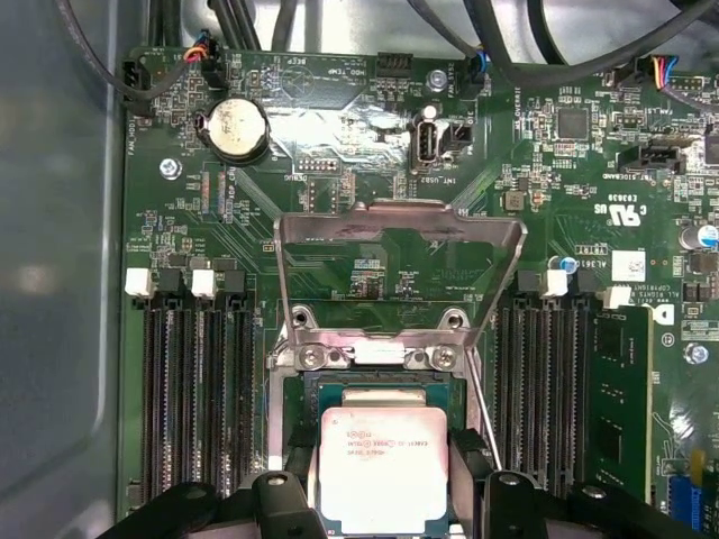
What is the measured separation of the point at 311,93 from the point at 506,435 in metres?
0.144

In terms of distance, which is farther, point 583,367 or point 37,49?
point 583,367

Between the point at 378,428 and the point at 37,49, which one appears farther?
the point at 378,428

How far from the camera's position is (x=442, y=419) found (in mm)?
149

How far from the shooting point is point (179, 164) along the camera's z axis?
0.519 feet

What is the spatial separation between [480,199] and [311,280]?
6.9 cm

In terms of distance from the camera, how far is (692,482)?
0.160 metres

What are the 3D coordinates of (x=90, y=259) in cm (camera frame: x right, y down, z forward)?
(-8.7, -0.5, 14.3)

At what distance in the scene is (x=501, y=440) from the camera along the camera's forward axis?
16.2 centimetres

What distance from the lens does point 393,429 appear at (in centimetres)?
14.8

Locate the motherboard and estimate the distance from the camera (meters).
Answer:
(338, 168), 0.162 meters

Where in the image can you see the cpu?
(384,465)

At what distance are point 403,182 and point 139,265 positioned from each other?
9.9 cm

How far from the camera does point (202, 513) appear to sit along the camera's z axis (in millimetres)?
91

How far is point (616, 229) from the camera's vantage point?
0.549 ft

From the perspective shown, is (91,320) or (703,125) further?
(703,125)

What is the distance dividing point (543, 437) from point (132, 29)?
0.696 feet

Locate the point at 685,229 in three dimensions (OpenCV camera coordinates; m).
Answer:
(0.125, -0.017, 0.168)

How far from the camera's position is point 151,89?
0.144m
